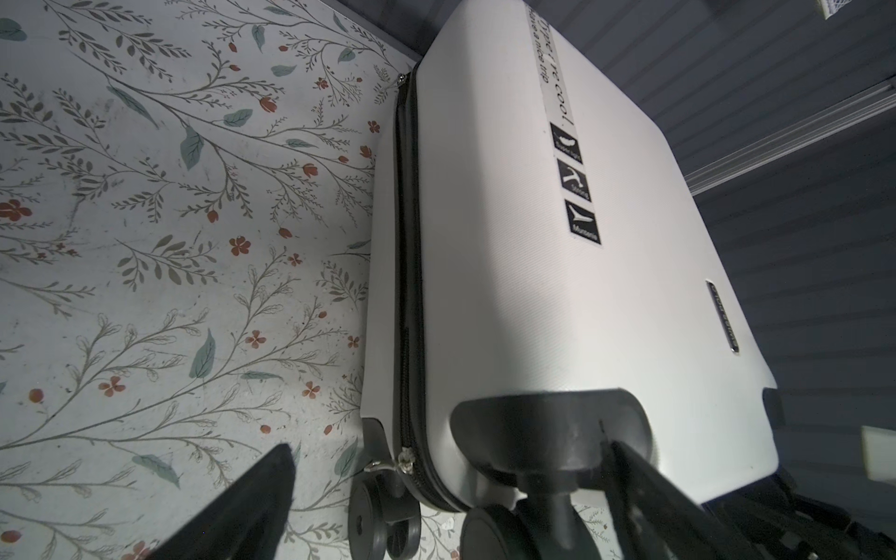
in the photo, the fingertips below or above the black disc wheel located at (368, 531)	above
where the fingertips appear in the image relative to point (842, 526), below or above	above
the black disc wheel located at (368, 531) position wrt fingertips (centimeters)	5.3 to the left, then 15.4 down, then 6.0 forward
